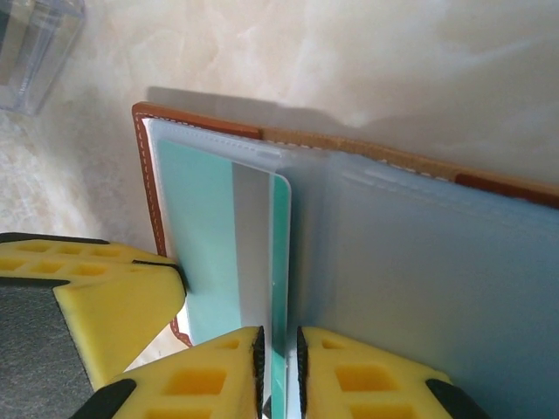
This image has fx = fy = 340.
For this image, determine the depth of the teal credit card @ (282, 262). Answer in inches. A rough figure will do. Roughly 3 inches
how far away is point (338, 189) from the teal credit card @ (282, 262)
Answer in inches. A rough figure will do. Roughly 1 inch
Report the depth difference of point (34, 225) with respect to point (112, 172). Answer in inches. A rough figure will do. Roughly 5 inches
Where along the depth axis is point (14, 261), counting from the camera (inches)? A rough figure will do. Roughly 4 inches
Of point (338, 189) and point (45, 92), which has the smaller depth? Point (338, 189)
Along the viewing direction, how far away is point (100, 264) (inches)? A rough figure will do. Roughly 4 inches
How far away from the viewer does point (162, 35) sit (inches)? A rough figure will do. Roughly 4 inches
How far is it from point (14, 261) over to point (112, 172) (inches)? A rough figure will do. Roughly 2 inches
